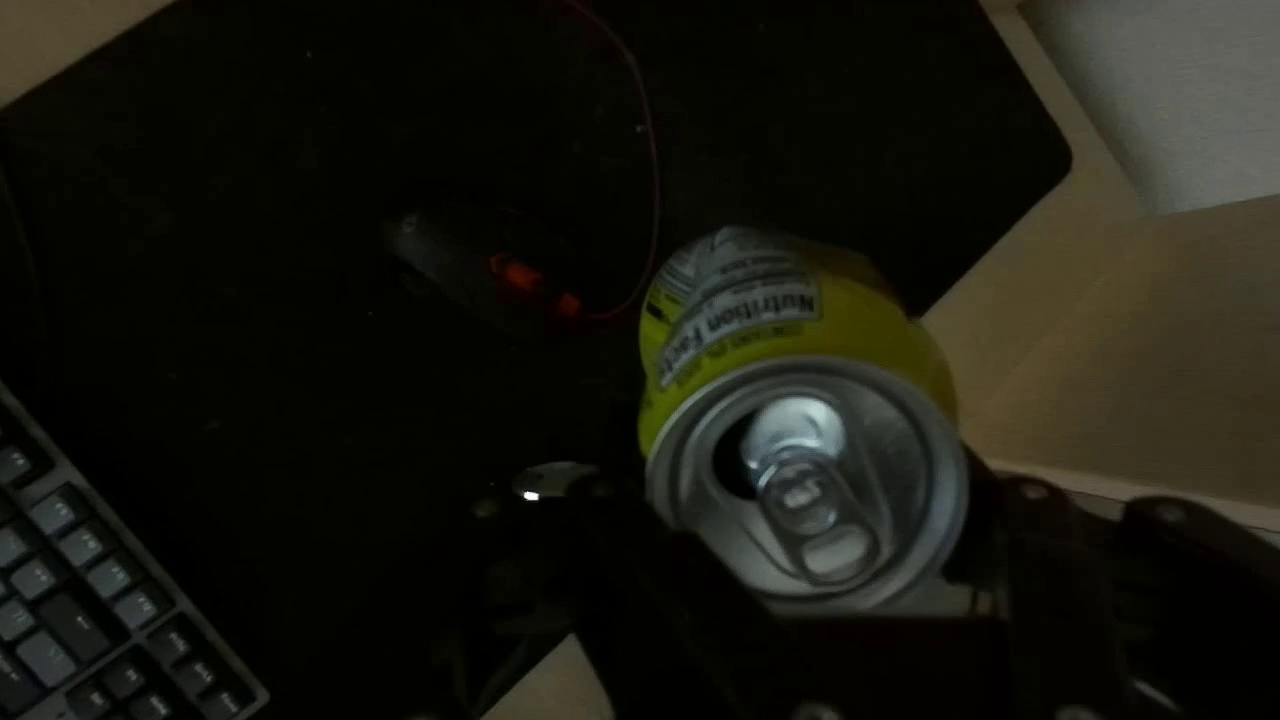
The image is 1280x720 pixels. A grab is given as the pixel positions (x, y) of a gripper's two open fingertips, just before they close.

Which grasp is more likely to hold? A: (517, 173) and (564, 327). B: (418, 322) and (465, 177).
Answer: B

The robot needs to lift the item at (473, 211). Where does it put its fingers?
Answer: [[457, 329], [521, 194]]

